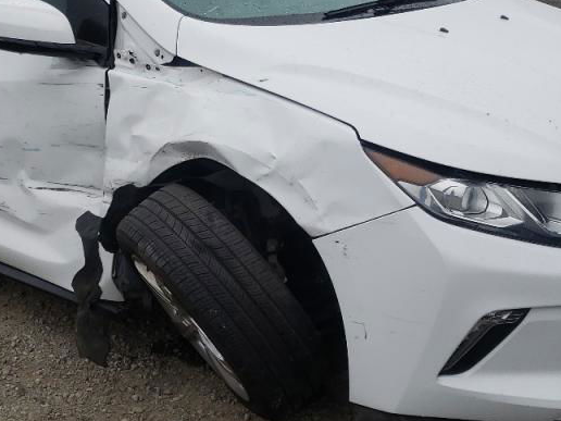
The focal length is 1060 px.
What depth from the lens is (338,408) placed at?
305 cm

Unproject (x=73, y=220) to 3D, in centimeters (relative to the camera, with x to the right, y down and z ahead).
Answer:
(-61, 3, 313)

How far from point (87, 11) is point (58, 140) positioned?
0.39 metres

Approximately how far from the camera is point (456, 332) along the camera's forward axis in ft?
8.15

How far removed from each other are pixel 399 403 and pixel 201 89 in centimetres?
95

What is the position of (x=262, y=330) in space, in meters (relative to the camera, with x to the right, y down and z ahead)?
(-0.05, 0.30, 2.69)

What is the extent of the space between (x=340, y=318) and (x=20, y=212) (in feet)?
3.57

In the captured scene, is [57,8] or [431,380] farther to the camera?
[57,8]

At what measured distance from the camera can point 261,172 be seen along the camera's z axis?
2.65 m

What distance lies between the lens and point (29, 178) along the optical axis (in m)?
3.20

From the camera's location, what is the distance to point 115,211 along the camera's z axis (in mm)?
2970

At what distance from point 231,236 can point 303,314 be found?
27 centimetres

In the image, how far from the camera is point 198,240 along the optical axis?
2.72 metres

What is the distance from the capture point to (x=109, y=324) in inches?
132

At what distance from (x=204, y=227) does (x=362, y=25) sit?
2.59ft

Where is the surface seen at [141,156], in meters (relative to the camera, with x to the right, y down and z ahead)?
(-0.38, -0.15, 2.92)

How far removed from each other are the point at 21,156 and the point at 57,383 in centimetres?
70

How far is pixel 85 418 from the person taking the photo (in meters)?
3.04

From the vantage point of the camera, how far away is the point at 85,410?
3076 millimetres

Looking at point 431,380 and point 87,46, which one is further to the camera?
point 87,46
